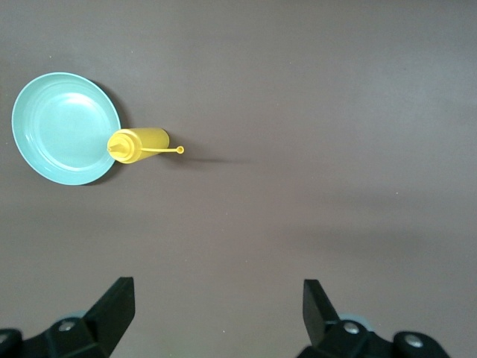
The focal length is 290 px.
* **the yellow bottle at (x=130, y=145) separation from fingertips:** 0.28 m.
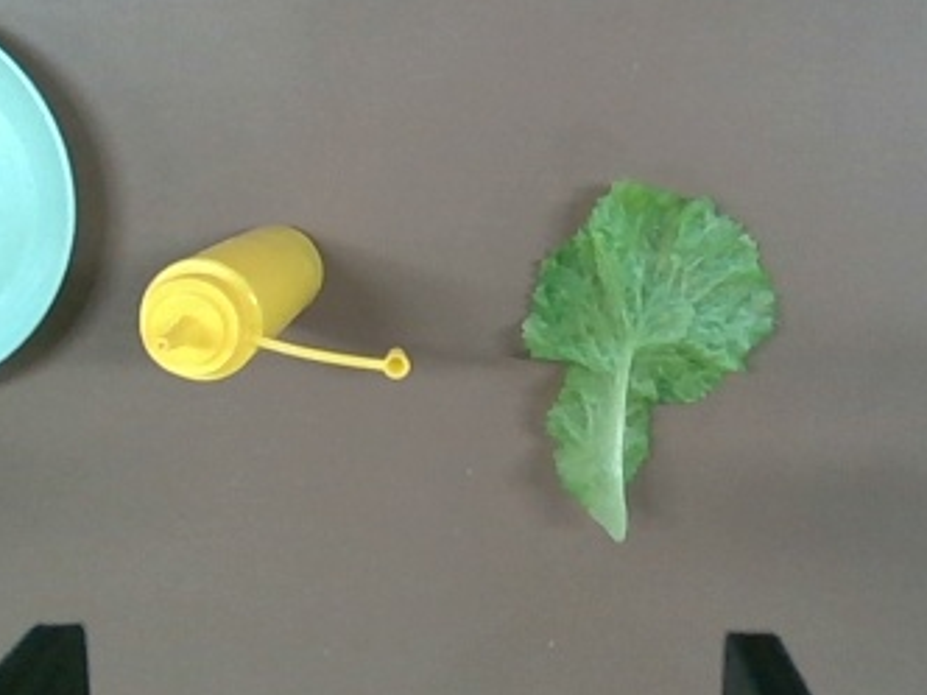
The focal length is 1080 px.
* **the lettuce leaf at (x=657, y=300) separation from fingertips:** 0.38 m.
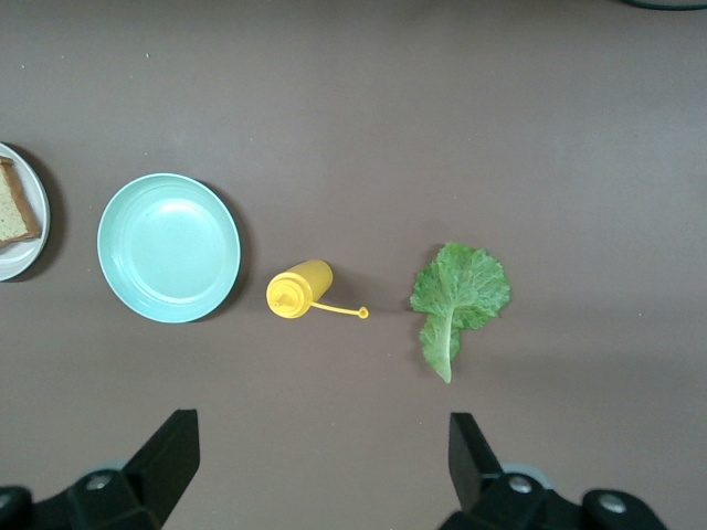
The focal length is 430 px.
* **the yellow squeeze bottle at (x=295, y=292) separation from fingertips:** 0.27 m.
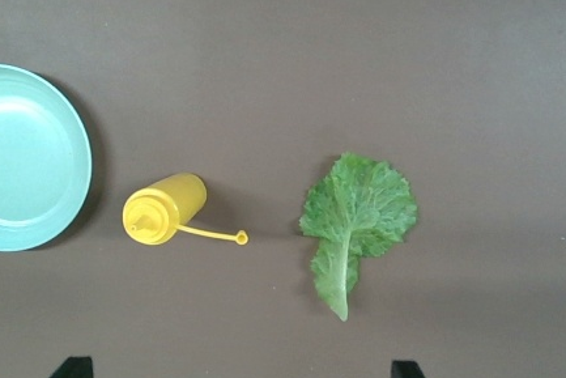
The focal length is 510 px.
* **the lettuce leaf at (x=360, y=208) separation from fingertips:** 0.39 m.
